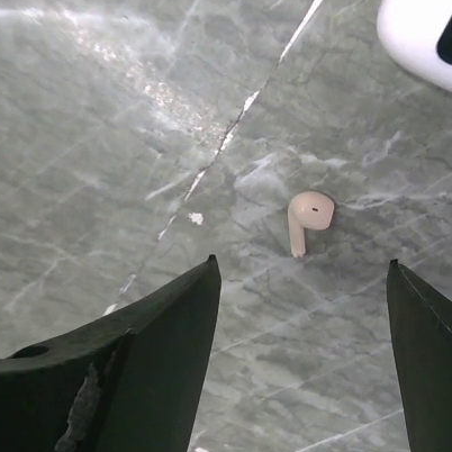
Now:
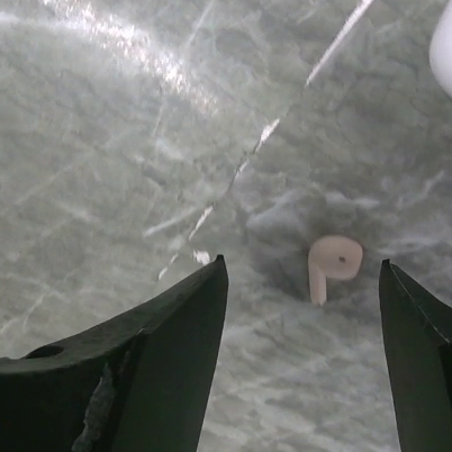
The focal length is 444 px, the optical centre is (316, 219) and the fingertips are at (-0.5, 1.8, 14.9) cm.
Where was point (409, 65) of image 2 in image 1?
[365, 41]
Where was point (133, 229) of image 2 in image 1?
[136, 194]
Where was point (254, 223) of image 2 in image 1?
[241, 184]
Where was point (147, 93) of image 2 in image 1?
[149, 72]
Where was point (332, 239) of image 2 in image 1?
[307, 195]
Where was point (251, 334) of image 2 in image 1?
[241, 290]
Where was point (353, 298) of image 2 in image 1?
[329, 252]
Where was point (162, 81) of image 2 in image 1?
[161, 61]
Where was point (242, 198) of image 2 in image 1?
[229, 162]
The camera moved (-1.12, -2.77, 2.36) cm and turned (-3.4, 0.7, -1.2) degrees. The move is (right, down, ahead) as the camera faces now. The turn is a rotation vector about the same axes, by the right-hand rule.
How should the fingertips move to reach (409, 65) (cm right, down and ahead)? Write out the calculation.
Match in image 1: (365, 41)
Lens distortion: small
Without the rotation = (365, 41) rotated by (3.4, -0.7, 1.2) degrees = (365, 11)
Shift in y = 11 - 65 = -54 px
Pixels from centre = 11 - 219 = -208 px
Depth = (focal length * move down - pixels from centre * move ahead) / shift = (444 * (-2.77) - (-208) * 2.36) / (-54) = (-1229.88 - (-490.88)) / (-54) = -739 / (-54) = 13.7 cm
Right of the camera = (x - centre x) * depth / focal length = (409 - 316) * 13.7 / 444 = 2.9 cm
Down from the camera = (y - centre y) * depth / focal length = (65 - 219) * 13.7 / 444 = -4.8 cm
From the fingertips = (right, down, depth) - fingertips = (2.9, -4.8, 13.7) - (-0.5, 1.8, 14.9) = (3.4, -6.6, -1.2) cm
Would the fingertips close on that exact spot? no
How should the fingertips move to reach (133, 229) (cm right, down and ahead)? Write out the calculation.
Match in image 1: (136, 194)
Lens distortion: small
Without the rotation = (136, 194) rotated by (3.4, -0.7, 1.2) degrees = (130, 163)
Shift in y = 163 - 229 = -66 px
Pixels from centre = 163 - 219 = -56 px
Depth = (focal length * move down - pixels from centre * move ahead) / shift = (444 * (-2.77) - (-56) * 2.36) / (-66) = (-1229.88 - (-132.16)) / (-66) = -1097.72 / (-66) = 16.6 cm
Right of the camera = (x - centre x) * depth / focal length = (133 - 316) * 16.6 / 444 = -6.8 cm
Down from the camera = (y - centre y) * depth / focal length = (229 - 219) * 16.6 / 444 = 0.4 cm
From the fingertips = (right, down, depth) - fingertips = (-6.8, 0.4, 16.6) - (-0.5, 1.8, 14.9) = (-6.3, -1.4, 1.7) cm
Would the fingertips close on that exact spot? no
